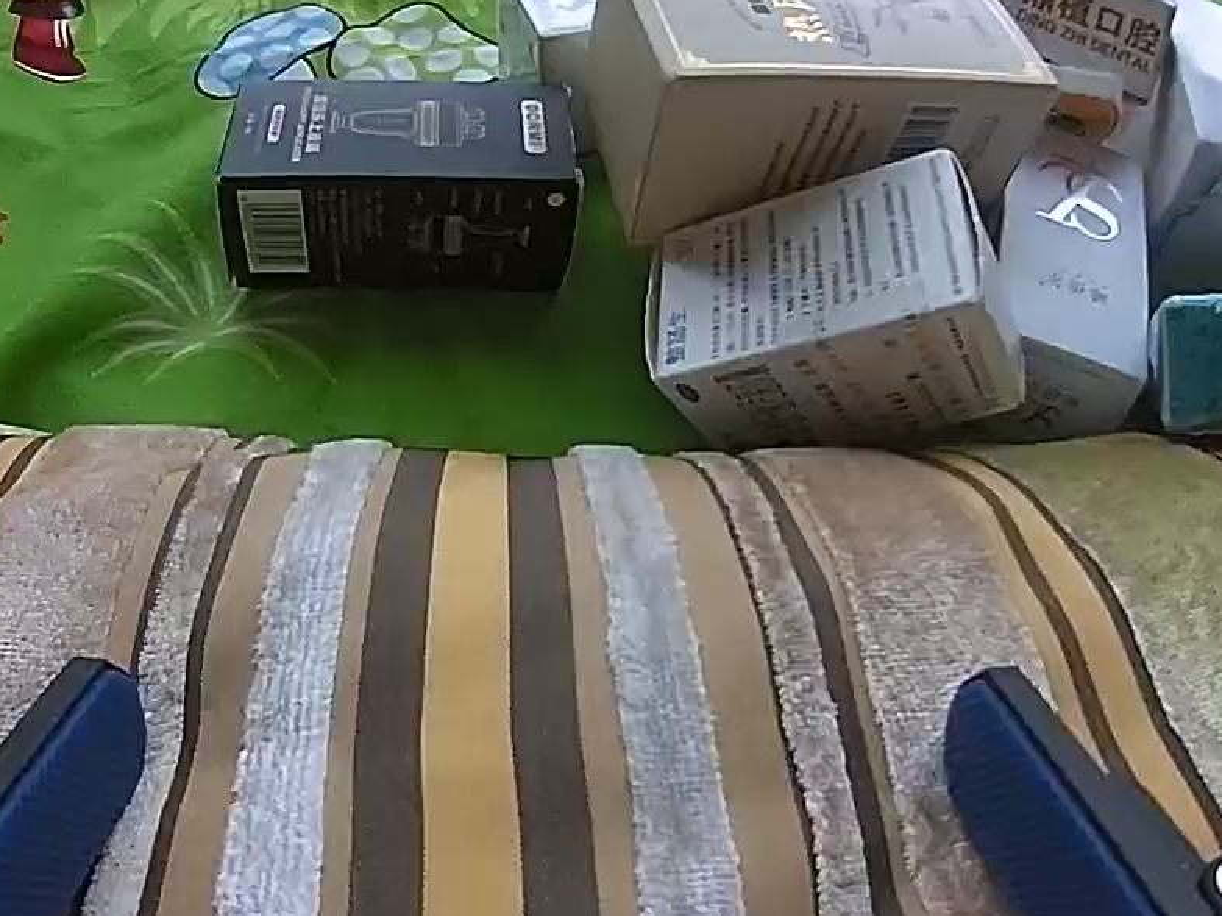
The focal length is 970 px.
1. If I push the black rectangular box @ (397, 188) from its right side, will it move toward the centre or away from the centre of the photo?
away from the centre
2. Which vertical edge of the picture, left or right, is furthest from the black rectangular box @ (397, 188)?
right
